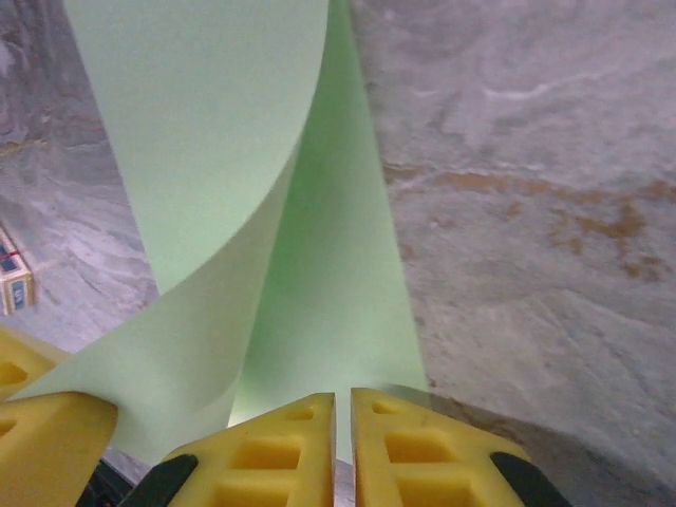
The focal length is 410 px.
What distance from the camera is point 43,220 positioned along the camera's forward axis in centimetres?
23.4

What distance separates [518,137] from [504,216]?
13 millimetres

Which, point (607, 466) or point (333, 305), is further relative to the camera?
point (333, 305)

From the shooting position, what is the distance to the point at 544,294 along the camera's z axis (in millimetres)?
68

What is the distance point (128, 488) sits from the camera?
1.214 ft

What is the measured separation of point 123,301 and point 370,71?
0.175 meters

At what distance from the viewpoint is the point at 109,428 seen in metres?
0.087

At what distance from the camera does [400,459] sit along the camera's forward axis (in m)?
0.073

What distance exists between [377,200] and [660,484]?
68 mm

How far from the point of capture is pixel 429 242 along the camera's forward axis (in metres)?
0.078

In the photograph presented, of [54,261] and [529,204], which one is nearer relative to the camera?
[529,204]

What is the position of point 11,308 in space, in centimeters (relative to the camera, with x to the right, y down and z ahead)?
(-25.9, 4.3, 32.2)

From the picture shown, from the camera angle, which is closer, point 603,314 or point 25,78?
point 603,314

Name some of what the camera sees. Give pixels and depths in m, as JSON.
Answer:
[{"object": "small yellowish card box", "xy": [13, 280], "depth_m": 0.294}]

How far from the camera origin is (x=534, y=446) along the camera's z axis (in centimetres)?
8.0

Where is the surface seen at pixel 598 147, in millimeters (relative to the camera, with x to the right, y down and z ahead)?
(35, -15, 56)

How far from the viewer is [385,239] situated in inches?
3.32

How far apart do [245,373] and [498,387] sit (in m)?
0.089
